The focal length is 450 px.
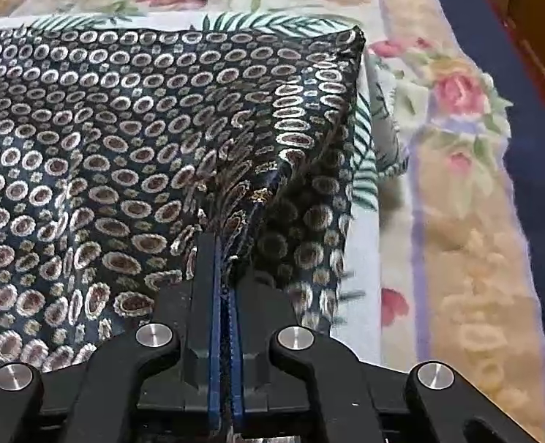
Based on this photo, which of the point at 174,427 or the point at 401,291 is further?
the point at 401,291

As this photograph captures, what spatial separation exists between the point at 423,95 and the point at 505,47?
355 millimetres

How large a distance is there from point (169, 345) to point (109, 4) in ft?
3.860

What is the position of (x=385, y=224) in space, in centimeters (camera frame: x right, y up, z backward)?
(14.4, -0.7, -56.5)

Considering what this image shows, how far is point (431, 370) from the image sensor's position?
2.97 inches

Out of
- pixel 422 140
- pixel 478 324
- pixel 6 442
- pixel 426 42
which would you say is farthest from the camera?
pixel 426 42

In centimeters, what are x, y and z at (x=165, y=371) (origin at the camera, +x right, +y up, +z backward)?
(-1.8, -2.8, -7.7)

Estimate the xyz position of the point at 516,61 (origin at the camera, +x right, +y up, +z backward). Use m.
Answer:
(0.549, 0.317, -0.843)

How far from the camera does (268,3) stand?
3.290 feet

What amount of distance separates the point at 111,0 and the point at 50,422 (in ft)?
3.966

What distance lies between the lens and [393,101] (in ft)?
2.371

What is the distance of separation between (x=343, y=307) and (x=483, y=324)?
0.354 m

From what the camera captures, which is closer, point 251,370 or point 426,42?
point 251,370

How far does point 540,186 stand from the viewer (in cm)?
61.1

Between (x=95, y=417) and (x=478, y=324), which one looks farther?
(x=478, y=324)

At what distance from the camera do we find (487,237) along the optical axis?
0.551 meters

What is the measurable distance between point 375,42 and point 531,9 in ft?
3.967

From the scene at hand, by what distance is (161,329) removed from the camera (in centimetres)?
8.2

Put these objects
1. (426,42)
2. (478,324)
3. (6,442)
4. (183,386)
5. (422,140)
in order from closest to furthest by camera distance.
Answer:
(6,442), (183,386), (478,324), (422,140), (426,42)

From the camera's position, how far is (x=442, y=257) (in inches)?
21.04

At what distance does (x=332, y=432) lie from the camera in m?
0.063

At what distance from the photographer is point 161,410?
70 mm

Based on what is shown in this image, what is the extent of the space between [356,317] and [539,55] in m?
1.809
